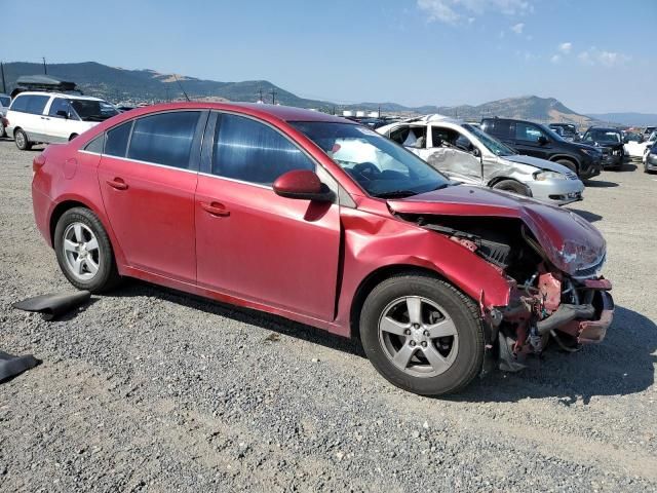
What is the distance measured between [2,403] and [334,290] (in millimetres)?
1994

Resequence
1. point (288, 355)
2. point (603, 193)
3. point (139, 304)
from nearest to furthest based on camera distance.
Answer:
point (288, 355) < point (139, 304) < point (603, 193)

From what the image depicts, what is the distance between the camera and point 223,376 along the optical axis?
3.43 meters

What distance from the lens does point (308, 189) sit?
3.27 meters

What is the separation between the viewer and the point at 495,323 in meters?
2.94

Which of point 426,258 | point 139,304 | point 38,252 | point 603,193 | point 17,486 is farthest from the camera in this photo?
point 603,193

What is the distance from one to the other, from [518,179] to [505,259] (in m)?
6.74

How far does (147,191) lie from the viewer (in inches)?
159

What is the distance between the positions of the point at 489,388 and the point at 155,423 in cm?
204

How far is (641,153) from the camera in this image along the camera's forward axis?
26.9 m

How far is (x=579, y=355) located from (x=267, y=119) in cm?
285

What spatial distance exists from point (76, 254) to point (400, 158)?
286 cm

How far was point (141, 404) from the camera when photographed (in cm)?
307

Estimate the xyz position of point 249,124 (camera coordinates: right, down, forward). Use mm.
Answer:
(-563, -872, 3844)

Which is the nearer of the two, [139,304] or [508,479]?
[508,479]

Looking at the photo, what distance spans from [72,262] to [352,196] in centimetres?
272

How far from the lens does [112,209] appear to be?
13.9ft

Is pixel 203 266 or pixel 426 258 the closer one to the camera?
pixel 426 258

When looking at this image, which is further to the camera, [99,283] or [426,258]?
[99,283]

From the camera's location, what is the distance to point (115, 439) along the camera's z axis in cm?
274

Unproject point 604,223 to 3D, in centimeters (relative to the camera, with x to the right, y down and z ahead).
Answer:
(493, -41, 958)

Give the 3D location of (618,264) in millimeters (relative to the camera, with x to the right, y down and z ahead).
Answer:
(3555, 220, 6570)

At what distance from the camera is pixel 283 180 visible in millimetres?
3285
